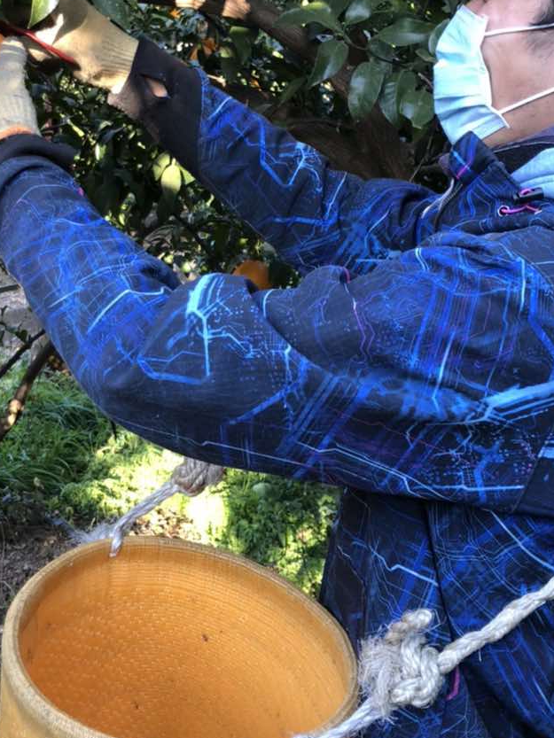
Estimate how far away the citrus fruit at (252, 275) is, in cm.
238.3
